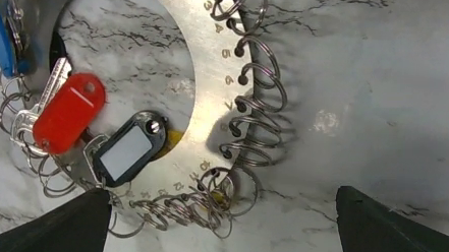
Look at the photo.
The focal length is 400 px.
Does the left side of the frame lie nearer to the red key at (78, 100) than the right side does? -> Yes
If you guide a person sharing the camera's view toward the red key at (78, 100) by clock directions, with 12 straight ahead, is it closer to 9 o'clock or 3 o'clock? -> 9 o'clock
